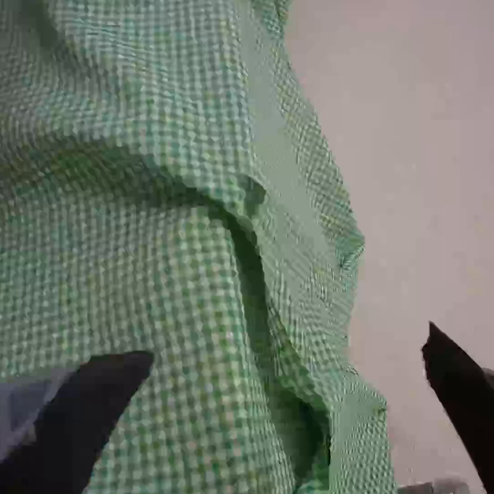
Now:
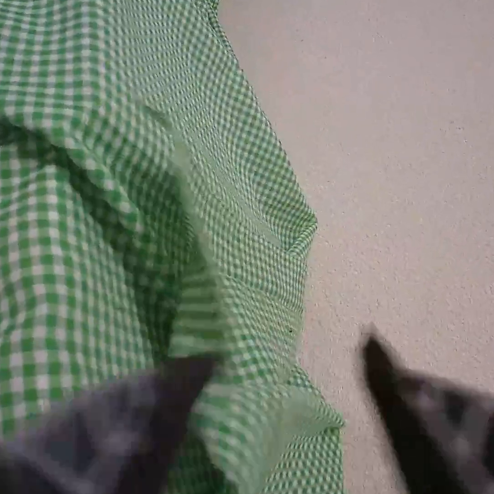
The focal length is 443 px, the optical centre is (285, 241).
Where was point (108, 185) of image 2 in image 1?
[258, 241]
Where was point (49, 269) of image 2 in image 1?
[231, 305]
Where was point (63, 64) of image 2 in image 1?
[222, 143]
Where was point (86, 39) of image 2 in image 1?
[236, 120]
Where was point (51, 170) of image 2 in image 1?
[221, 230]
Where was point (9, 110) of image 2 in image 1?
[195, 184]
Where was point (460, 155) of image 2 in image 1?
[493, 193]
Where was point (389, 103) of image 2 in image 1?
[433, 141]
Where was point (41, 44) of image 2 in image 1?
[201, 118]
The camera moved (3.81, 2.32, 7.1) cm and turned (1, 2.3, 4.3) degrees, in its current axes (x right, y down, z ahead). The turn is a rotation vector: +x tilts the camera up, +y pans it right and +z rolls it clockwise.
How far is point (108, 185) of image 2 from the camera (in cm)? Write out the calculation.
In image 1: (258, 241)
Lens distortion: small
Corrected for the turn = (258, 241) rotated by (-1, -2.3, -4.3) degrees = (240, 251)
Parallax in x = 240 - 108 = 132 px
Pixels from centre = 240 - 285 = -45 px
Depth = (focal length · move right - pixels from centre · move ahead) / parallax = (443 · 3.81 - (-45) · 7.1) / 132 = (1687.83 - (-319.5)) / 132 = 2007.33 / 132 = 15.2 cm
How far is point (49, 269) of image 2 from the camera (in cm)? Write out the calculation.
In image 1: (231, 305)
Lens distortion: too large to triangulate
Depth by eye ≈ 12.9 cm
